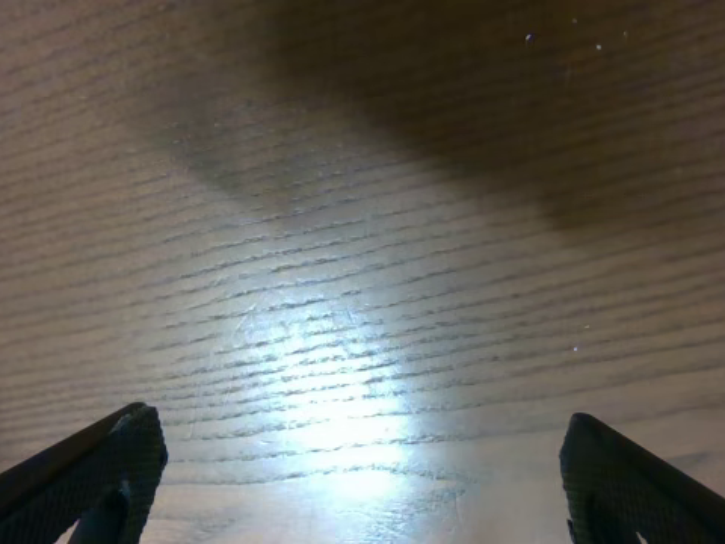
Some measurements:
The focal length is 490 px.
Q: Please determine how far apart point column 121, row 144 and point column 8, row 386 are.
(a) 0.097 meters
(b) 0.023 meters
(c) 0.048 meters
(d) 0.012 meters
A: a
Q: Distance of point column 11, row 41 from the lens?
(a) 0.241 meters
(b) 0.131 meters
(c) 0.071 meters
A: b
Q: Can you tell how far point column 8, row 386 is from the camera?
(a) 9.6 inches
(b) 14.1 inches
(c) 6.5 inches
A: c
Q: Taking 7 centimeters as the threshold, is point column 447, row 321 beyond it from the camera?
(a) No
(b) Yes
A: b
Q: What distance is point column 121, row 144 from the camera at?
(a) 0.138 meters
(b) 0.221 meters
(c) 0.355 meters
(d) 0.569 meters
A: a
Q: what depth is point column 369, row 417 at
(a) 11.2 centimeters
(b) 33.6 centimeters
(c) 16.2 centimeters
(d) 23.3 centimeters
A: c
